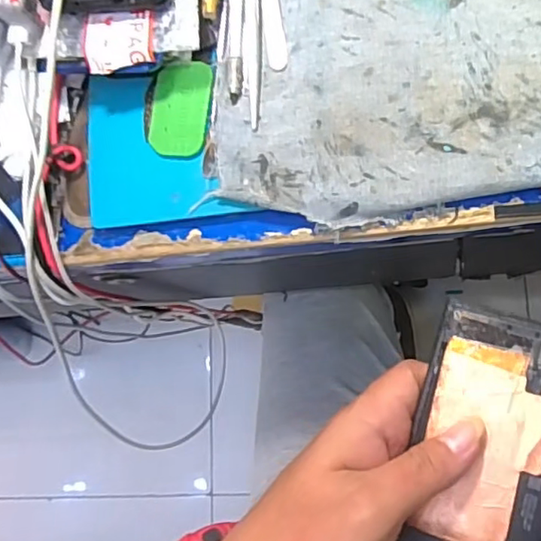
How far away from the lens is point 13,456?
1483 mm

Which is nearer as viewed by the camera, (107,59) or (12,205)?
(107,59)

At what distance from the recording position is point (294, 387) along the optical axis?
563 millimetres

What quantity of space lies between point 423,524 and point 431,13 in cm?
26.8

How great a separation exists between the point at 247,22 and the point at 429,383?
231mm

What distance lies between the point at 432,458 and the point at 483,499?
0.109 ft

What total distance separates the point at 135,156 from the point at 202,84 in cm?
5.8

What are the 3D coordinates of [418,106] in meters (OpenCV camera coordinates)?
(0.084, -0.091, 0.317)

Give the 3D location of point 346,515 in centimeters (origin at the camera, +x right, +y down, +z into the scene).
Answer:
(3.1, 9.4, 22.9)

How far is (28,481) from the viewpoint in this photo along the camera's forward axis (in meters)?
1.514

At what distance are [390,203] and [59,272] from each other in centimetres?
20.9

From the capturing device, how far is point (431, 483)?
243 mm

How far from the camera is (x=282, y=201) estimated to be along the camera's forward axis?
334 millimetres

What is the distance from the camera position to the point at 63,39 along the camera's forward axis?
1.147ft

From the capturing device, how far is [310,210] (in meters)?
0.330

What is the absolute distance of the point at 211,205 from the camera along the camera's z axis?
349mm

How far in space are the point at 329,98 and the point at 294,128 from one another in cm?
2.6

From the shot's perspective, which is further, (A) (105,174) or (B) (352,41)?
(A) (105,174)

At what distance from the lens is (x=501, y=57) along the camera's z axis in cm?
30.6

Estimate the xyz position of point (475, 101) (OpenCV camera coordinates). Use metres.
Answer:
(0.113, -0.093, 0.307)
